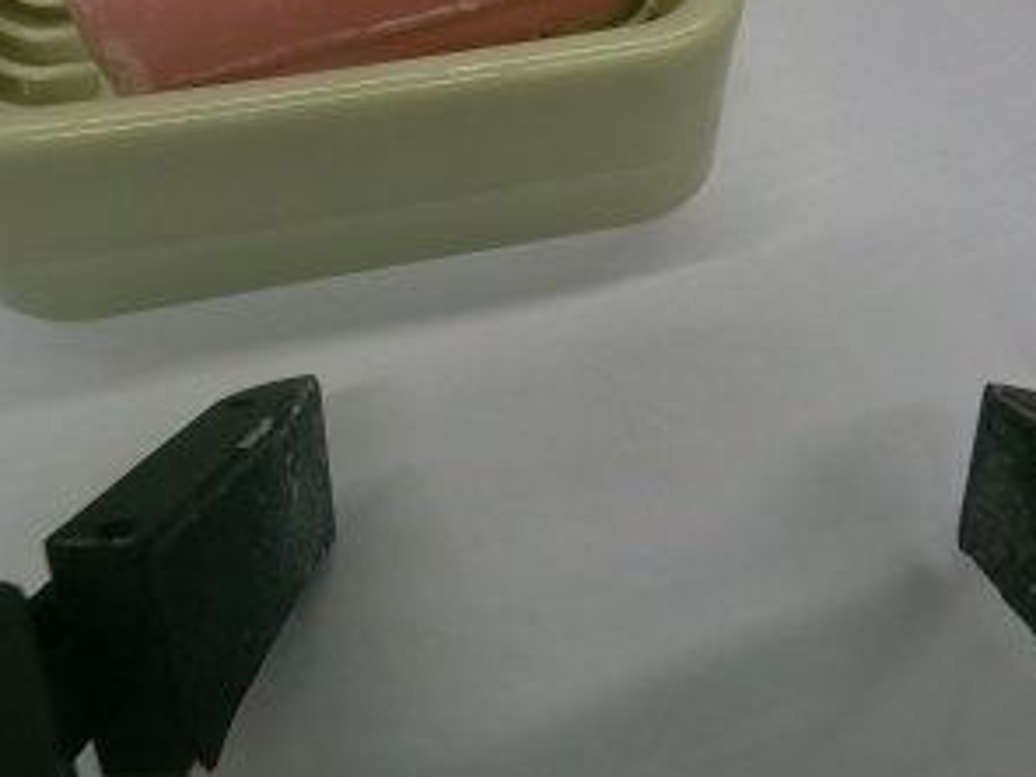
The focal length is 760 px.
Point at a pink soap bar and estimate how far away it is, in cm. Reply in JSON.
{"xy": [190, 19], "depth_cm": 9.2}
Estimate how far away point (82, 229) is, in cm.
10.1
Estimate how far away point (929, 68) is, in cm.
14.8
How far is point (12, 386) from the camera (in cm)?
10.9
